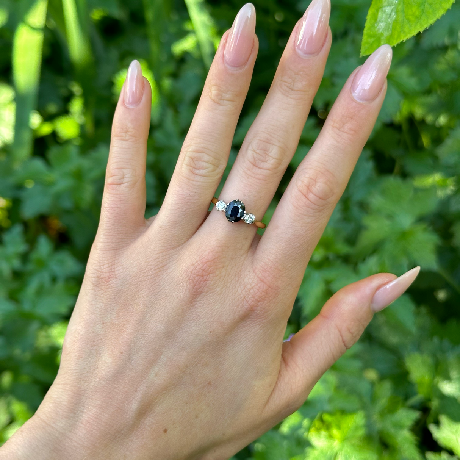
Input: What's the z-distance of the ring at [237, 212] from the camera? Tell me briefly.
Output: Somewhere near 205 millimeters.
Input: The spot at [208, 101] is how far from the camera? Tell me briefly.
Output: Approximately 209 millimeters.
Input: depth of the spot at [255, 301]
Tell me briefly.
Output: Around 210 millimeters.
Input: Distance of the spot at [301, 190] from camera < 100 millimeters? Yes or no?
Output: No.
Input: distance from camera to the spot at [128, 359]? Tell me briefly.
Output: Around 211 millimeters.
